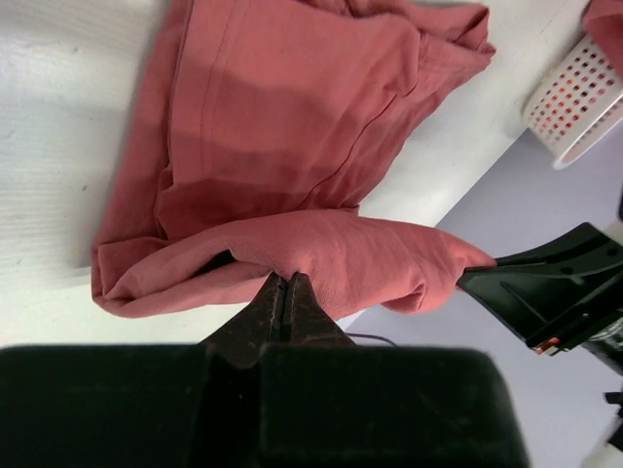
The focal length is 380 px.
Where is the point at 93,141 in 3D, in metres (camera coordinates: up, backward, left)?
(0.044, -0.174, 0.096)

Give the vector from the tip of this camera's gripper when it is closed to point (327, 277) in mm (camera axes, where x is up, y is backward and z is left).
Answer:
(-1, -23, -16)

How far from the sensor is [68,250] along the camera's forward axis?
21.3 centimetres

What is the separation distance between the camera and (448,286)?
28.4cm

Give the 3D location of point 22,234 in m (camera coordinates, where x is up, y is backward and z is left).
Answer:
(0.002, -0.188, 0.140)

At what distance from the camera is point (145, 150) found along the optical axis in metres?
0.190

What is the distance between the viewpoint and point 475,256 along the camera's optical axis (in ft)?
0.995

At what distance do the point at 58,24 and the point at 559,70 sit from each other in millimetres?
551

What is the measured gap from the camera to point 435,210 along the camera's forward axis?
0.660 m

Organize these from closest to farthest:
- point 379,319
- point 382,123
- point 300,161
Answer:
point 300,161 → point 382,123 → point 379,319

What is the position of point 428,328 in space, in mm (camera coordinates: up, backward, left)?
(-200, -846, -277)

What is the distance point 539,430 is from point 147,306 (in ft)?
2.633

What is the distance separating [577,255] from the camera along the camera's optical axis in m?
0.296

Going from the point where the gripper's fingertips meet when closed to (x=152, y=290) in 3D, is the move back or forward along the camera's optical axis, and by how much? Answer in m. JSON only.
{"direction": "forward", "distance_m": 0.053}

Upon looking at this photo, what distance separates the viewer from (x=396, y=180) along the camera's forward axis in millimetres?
445

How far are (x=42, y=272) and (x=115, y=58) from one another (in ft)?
0.432

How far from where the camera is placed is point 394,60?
0.238 metres

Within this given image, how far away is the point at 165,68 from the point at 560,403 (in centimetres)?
82.9

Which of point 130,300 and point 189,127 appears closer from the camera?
point 189,127

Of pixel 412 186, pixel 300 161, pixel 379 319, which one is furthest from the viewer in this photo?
pixel 379 319

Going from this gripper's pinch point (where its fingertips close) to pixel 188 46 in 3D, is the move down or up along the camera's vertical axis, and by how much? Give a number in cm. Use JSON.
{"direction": "up", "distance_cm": 9.6}

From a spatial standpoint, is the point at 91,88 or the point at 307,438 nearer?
the point at 307,438

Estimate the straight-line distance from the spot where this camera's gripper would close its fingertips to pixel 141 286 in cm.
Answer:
9.9

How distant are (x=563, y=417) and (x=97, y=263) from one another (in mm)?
813

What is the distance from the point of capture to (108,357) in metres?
0.034

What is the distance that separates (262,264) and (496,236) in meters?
0.697

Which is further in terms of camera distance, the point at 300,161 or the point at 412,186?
the point at 412,186
